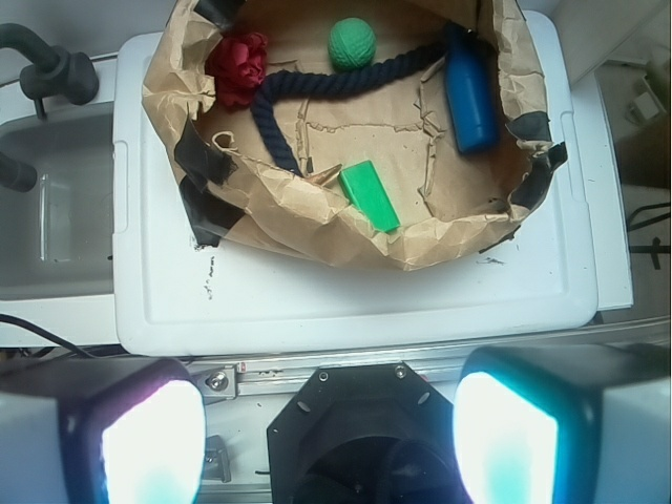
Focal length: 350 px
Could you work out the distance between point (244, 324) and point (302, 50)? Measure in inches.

9.4

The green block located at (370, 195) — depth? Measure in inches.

10.9

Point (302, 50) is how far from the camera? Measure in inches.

11.5

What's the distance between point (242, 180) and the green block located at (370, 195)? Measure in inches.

5.1

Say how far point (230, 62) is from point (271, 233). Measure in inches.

5.5

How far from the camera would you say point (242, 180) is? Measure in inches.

7.0

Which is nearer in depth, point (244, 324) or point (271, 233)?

point (271, 233)

